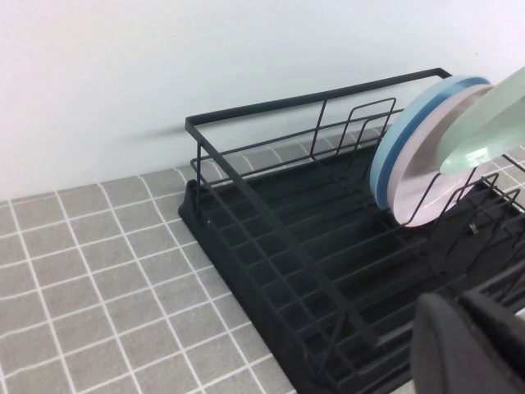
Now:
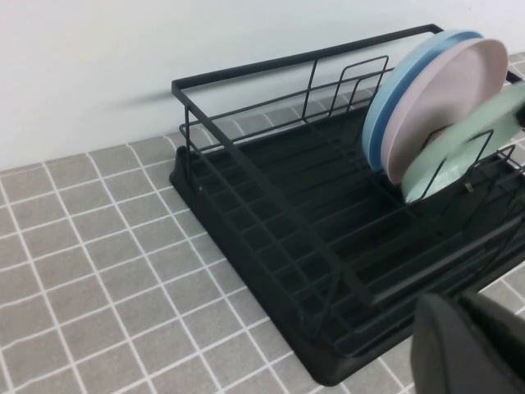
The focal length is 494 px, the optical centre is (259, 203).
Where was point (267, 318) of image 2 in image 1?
[270, 355]
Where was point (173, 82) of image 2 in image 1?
[187, 118]
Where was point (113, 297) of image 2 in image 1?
[118, 328]
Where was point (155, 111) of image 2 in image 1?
[167, 144]
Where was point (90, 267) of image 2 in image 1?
[97, 297]
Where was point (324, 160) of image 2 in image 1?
[331, 197]
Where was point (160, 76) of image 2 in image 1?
[174, 112]
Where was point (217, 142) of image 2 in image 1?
[227, 176]
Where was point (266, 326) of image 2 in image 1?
[269, 363]
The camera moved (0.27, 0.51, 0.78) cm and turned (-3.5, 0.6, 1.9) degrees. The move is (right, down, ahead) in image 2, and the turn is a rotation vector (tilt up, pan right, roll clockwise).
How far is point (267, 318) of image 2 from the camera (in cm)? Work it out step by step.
Same point in image 1: (270, 355)
Lens distortion: small
Without the rotation = (270, 355) rotated by (3.5, -0.6, -1.9) degrees = (269, 322)
Parallax in y = 322 − 318 = 4 px, too small to triangulate
Estimated depth ≈ 47.1 cm
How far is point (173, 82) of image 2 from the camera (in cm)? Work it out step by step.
Same point in image 1: (187, 118)
Lens distortion: small
Without the rotation = (187, 118) rotated by (3.5, -0.6, -1.9) degrees = (177, 89)
Parallax in y = 89 − 82 = 7 px, too small to triangulate
Estimated depth ≈ 50.6 cm
